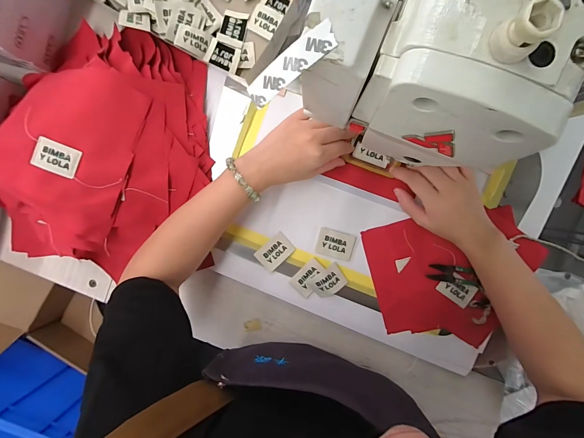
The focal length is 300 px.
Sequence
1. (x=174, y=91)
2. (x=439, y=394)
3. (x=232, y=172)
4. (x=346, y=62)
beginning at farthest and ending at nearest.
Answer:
(x=439, y=394), (x=174, y=91), (x=232, y=172), (x=346, y=62)

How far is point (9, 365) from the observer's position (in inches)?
24.40

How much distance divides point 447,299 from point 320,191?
22.9cm

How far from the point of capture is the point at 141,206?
15.53 inches

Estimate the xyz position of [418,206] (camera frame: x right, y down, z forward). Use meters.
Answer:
(0.160, -0.015, 0.374)

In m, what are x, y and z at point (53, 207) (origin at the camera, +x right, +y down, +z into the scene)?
(-0.291, -0.014, 0.361)

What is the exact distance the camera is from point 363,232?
41.0 centimetres

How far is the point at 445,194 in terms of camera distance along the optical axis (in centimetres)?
34.7

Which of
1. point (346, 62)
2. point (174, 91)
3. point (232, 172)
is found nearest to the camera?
point (346, 62)

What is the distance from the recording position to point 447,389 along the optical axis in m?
0.433

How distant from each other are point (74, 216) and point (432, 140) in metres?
0.404

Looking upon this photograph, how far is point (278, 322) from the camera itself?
17.49 inches

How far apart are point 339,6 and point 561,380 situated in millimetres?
425

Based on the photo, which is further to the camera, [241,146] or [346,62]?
[241,146]

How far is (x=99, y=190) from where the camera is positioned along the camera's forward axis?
1.195 feet

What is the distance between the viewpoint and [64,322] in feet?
2.306

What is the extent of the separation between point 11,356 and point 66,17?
67.3cm

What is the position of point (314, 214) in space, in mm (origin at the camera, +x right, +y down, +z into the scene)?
(31, -7, 411)

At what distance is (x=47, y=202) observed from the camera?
0.358 m

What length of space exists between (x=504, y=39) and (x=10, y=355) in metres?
0.929

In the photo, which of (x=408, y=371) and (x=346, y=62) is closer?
(x=346, y=62)

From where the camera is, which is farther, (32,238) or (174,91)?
(32,238)

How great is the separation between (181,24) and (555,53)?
1.316 ft
